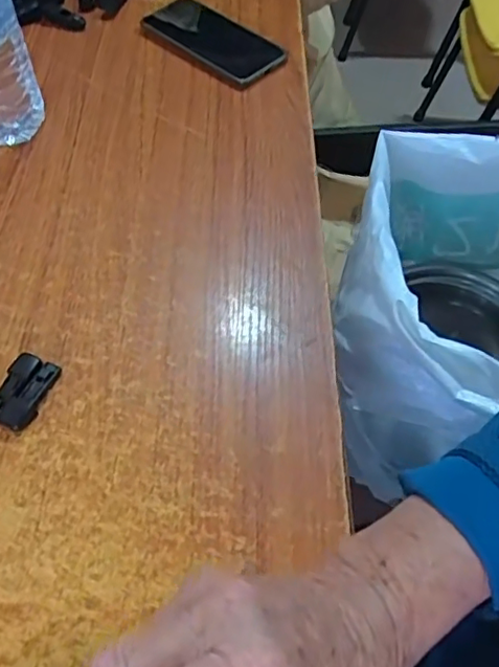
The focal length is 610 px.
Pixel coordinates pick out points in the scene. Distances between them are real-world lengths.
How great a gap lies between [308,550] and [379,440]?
0.657 ft

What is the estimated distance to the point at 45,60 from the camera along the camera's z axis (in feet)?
2.063

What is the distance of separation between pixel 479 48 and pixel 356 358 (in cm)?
74.4

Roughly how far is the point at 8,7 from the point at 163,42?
209mm

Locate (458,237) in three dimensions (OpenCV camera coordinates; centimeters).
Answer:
(23.1, -10.7, 67.5)

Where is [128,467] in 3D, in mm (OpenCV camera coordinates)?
(-78, 85, 400)

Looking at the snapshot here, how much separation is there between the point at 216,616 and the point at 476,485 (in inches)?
5.87

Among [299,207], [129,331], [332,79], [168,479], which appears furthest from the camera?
[332,79]

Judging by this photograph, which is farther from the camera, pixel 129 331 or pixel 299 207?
pixel 299 207

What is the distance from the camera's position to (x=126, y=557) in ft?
1.219

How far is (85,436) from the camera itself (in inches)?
16.14

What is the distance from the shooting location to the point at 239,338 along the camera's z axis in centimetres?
45.5

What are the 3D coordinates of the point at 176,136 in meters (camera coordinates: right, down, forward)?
(-0.070, -0.188, 0.567)

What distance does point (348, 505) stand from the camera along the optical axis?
1.276 ft

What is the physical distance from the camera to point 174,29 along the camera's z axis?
2.103 ft

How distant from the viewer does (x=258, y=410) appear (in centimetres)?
42.4

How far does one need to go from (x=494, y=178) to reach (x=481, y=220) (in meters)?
0.055

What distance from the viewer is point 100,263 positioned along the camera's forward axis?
48.6cm

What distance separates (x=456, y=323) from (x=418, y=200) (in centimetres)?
14.4

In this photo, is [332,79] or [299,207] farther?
[332,79]

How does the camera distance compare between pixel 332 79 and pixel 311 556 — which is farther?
pixel 332 79

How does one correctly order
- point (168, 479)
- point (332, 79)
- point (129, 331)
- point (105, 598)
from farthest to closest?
point (332, 79) → point (129, 331) → point (168, 479) → point (105, 598)

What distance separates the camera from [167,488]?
393 millimetres
